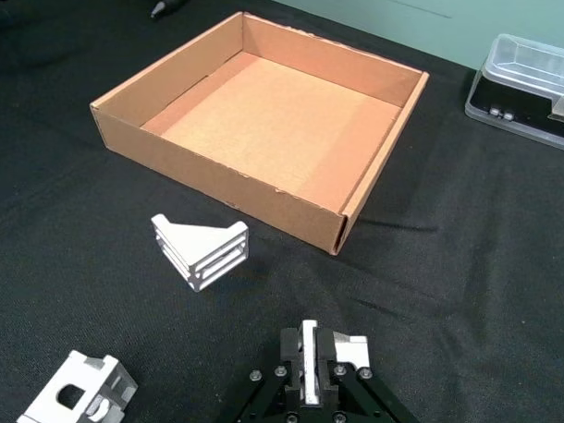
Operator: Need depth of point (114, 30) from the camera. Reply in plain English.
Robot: Point (114, 30) sits about 41.1 centimetres away.
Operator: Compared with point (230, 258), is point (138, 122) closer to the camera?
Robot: No.
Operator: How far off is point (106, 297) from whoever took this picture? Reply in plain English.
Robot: Point (106, 297) sits about 20.9 centimetres away.
